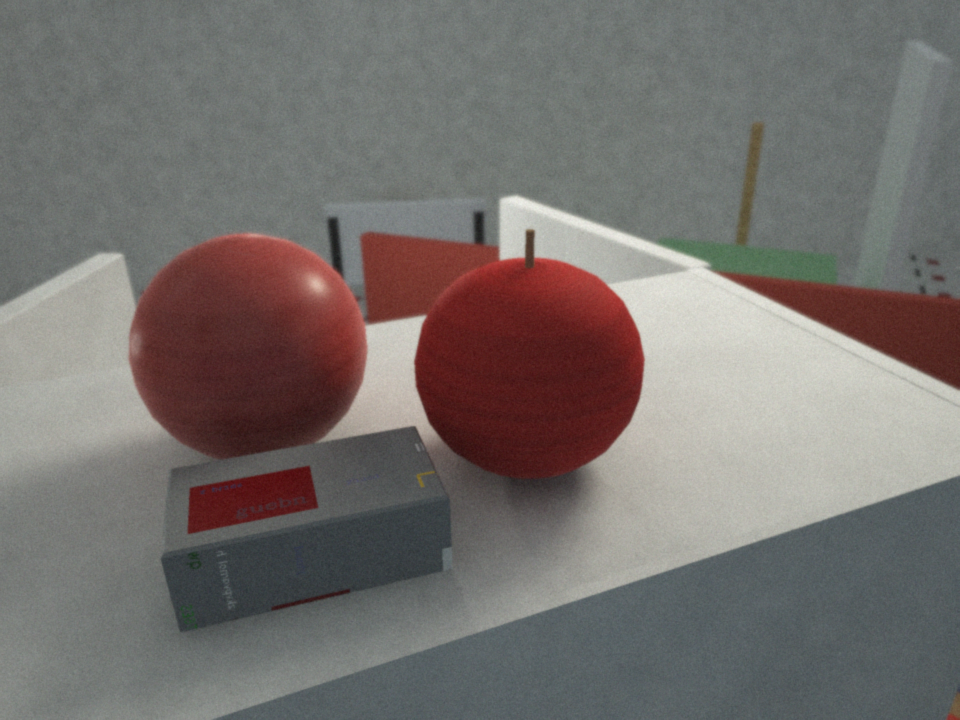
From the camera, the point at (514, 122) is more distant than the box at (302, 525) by 3426 mm.
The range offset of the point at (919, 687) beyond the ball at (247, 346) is 74 mm.
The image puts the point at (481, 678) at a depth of 171 mm.
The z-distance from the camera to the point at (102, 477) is 220 mm.
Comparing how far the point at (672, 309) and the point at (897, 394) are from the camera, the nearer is the point at (897, 394).
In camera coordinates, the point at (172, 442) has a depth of 236 mm.
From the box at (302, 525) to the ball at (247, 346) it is 50 mm.
